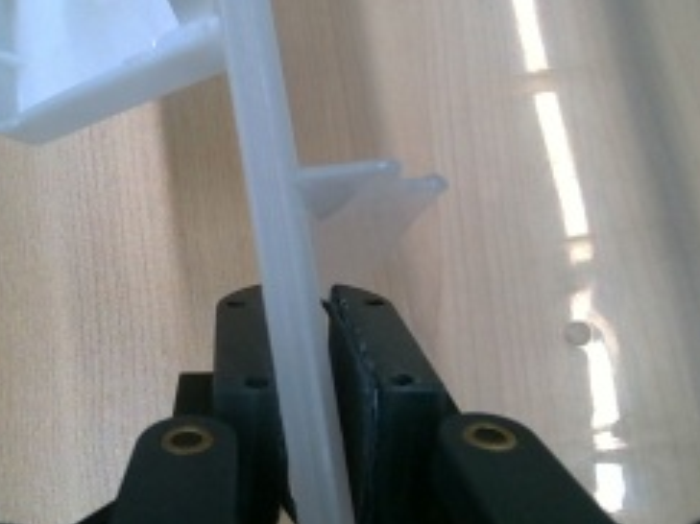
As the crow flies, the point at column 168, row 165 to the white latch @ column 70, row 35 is 0.072 meters.
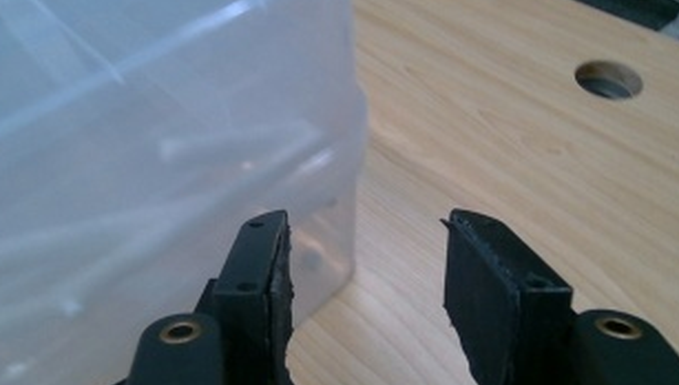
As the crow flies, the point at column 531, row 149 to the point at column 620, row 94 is 0.111 meters.
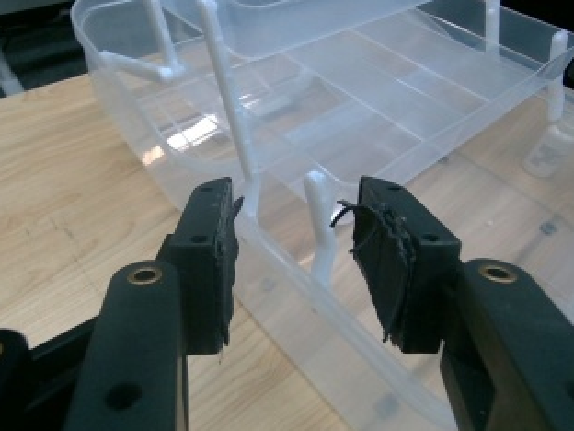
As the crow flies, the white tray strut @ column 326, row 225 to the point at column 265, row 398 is 0.133 meters.
